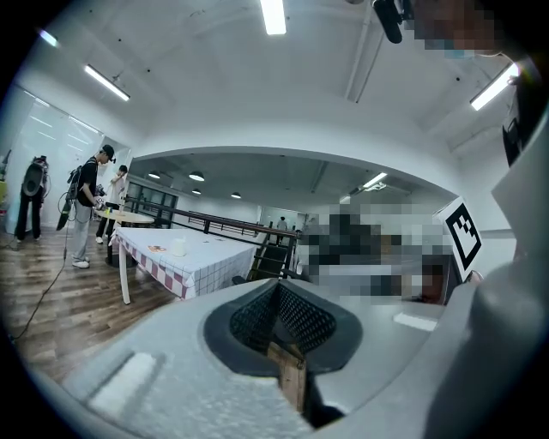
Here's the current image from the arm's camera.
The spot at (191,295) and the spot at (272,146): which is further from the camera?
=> the spot at (272,146)
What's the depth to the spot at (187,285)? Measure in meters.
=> 0.52 m
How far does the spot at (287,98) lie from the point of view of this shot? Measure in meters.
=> 1.81 m
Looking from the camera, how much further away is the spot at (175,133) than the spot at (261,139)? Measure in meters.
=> 0.35 m
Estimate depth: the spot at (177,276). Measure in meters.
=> 0.54 m
